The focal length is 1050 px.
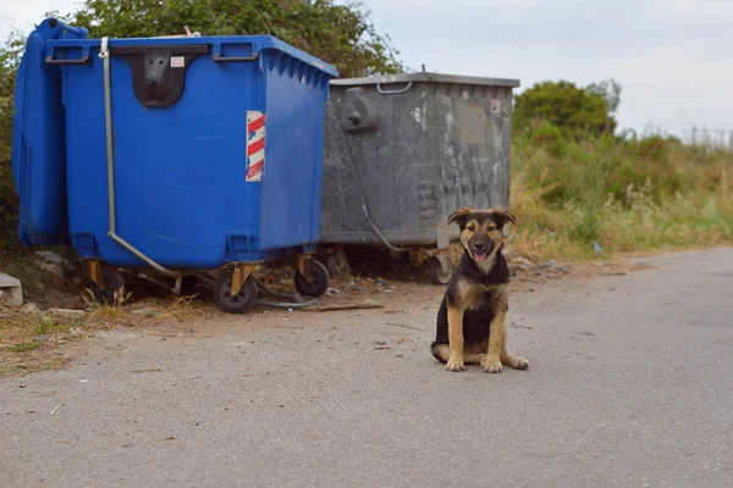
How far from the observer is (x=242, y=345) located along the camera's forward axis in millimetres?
6410

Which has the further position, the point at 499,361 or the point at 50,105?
the point at 50,105

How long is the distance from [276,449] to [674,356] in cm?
315

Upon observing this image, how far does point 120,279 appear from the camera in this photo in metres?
7.84

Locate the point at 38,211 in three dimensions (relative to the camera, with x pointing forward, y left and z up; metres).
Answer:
(7.68, 2.40, 0.24)

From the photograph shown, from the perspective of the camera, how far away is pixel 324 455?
3.98m

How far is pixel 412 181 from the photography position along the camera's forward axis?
9.77 m

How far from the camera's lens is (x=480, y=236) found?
18.4ft

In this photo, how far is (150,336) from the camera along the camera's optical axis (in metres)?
6.66

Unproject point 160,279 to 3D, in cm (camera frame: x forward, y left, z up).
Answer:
(831, 163, -29)

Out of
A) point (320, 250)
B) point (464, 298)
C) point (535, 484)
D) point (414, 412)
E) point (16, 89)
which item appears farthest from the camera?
point (320, 250)

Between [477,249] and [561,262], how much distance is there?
6786 mm

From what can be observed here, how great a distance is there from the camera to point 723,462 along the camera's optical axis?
3.96 metres

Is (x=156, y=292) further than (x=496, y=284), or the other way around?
(x=156, y=292)

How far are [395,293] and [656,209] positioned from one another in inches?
371

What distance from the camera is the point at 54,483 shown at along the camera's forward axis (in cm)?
359

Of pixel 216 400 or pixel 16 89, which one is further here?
pixel 16 89

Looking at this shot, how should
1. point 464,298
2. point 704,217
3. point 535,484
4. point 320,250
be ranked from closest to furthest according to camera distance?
point 535,484 → point 464,298 → point 320,250 → point 704,217

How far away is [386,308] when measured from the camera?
840 cm

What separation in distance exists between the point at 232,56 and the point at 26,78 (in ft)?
5.15

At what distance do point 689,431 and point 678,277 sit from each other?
6.80 meters

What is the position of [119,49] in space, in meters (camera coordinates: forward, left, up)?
(7.48, 1.77, 1.39)

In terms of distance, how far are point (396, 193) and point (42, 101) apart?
347 cm
